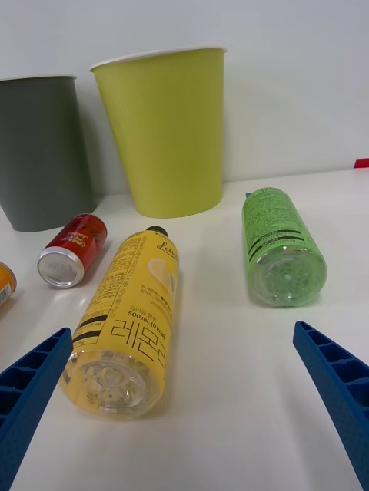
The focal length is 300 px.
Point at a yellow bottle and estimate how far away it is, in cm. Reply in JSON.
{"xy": [119, 355], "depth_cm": 16.6}
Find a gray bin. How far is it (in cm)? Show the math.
Position in the image: (44, 169)
Endpoints: (26, 78), (51, 227)
Size in the image = sqrt((51 - 26)^2 + (227 - 78)^2) = 151 px
Physical size: about 22.9 cm
Depth = focal length * physical size / size in the image = 300 * 22.9 / 151 = 45.5 cm
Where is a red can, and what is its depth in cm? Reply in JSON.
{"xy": [72, 253], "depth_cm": 32.6}
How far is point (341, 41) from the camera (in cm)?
50.7
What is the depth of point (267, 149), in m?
0.599
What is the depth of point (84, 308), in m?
0.304
